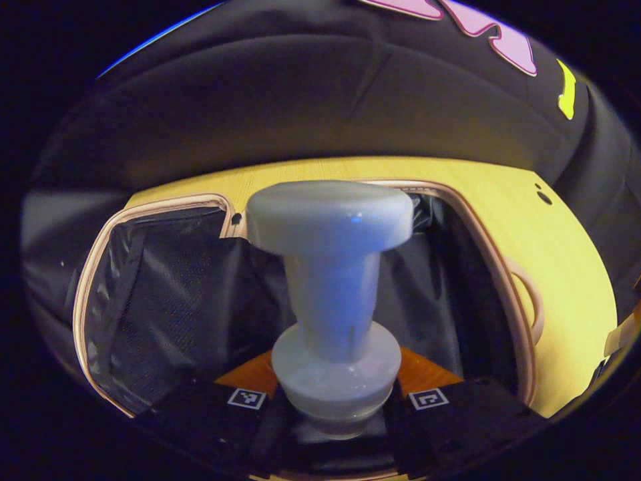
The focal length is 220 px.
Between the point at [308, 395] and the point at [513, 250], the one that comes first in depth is the point at [308, 395].
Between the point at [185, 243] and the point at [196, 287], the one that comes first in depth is the point at [196, 287].
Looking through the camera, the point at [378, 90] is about 209 millimeters away.
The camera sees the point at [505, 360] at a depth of 94 millimeters.
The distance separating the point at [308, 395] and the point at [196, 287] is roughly 151 millimeters.
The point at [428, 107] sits 234 millimeters from the camera.
